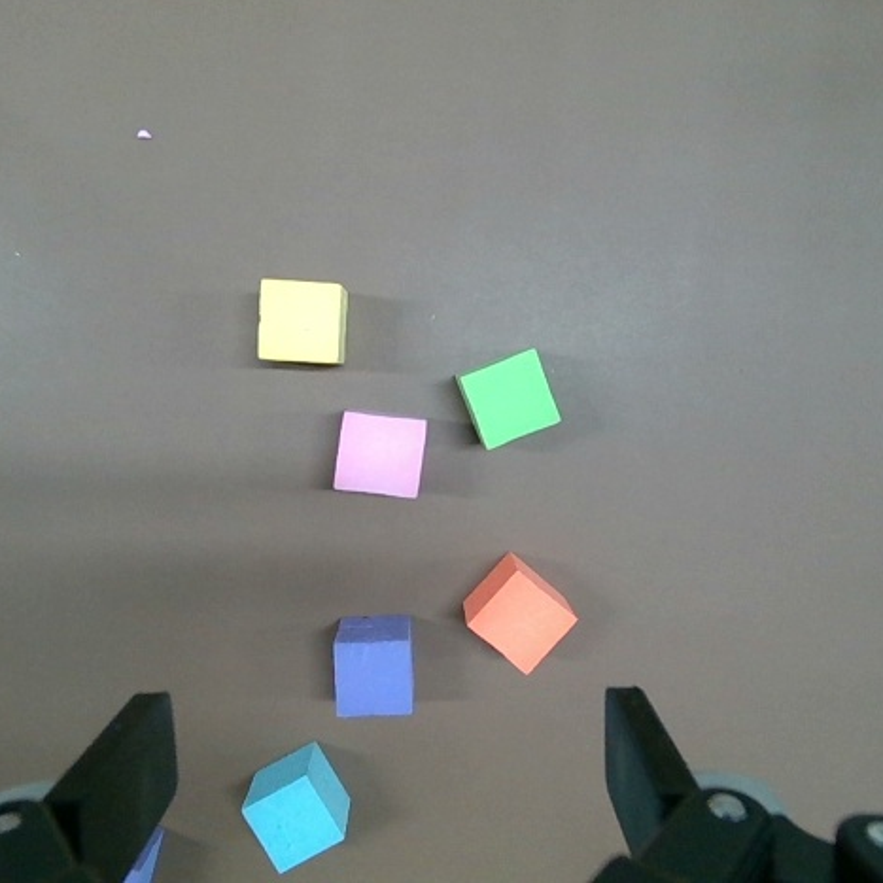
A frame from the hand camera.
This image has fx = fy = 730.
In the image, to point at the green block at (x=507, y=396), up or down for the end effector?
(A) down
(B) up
B
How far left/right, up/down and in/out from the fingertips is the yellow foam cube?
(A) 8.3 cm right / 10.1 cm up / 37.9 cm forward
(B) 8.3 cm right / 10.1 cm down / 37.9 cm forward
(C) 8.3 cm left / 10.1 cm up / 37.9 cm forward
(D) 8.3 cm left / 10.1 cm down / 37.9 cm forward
C
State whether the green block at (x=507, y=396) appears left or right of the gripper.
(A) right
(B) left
A
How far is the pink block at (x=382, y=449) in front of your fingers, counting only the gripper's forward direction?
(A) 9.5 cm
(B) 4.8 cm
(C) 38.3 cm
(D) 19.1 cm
C
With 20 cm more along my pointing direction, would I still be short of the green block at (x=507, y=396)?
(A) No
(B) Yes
B
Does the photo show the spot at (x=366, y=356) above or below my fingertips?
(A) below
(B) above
B
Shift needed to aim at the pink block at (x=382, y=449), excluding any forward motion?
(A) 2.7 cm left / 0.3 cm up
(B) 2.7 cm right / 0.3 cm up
A
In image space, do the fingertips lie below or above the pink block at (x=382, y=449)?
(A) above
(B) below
B
